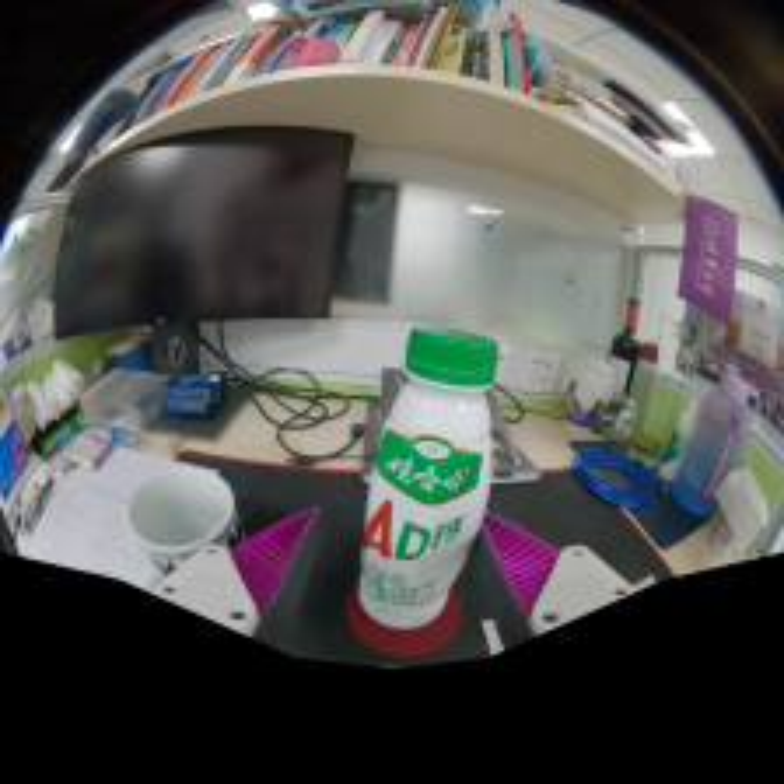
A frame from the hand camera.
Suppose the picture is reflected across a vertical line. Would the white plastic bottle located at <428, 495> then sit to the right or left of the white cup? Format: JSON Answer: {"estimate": "left"}
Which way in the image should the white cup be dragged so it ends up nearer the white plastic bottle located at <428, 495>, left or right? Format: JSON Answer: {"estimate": "right"}
